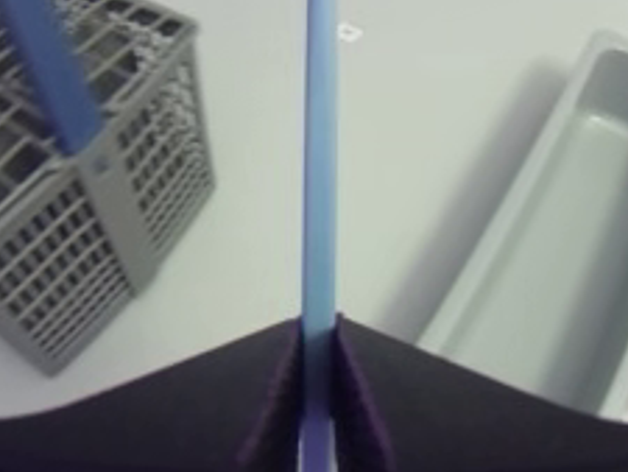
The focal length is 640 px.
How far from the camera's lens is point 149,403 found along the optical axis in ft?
0.20

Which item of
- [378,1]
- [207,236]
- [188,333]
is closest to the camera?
[188,333]

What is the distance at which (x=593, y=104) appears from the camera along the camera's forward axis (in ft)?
1.23

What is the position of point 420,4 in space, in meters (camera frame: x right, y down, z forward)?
(0.079, -0.172, 0.446)

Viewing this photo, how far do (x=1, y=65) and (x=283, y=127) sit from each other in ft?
0.59

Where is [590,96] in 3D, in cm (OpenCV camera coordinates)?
(17.5, -8.5, 36.8)

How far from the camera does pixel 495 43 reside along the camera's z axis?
0.43 metres

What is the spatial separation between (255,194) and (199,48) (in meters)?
0.13

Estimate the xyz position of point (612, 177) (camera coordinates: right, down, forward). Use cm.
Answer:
(18.5, -3.3, 36.1)

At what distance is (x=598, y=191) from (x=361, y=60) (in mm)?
178

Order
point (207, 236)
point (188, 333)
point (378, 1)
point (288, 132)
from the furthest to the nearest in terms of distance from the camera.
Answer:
point (378, 1), point (288, 132), point (207, 236), point (188, 333)

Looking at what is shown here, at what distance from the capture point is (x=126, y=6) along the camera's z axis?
26.3cm

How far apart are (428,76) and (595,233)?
0.495ft

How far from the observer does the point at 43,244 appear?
23.2 cm

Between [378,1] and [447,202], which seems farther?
[378,1]

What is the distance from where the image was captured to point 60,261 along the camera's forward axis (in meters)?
0.25

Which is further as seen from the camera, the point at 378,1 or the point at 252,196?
the point at 378,1

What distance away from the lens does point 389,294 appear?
0.32 metres

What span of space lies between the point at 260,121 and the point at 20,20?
0.726 feet

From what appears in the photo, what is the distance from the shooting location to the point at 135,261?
11.38 inches

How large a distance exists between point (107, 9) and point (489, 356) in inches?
9.64

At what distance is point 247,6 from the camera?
0.44 m

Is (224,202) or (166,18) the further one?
(224,202)
